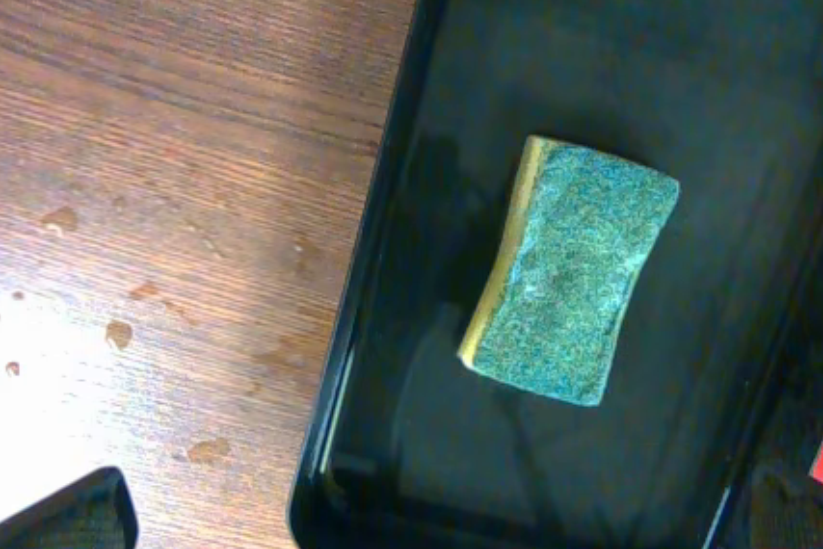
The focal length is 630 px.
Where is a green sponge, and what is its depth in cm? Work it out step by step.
Position in the image: (594, 201)
Edge pixels: (529, 389), (607, 155)
Size in the image = √((607 − 529)² + (389 − 155)²) = 247 px
True size ≈ 9.3 cm
Distance from the camera = focal length × true size / size in the image = 630 × 9.3 / 247 = 23.7 cm
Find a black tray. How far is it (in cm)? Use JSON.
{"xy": [758, 66], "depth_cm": 24.8}
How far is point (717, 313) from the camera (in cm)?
26.6
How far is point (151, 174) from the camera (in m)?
0.25
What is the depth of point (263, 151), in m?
0.25
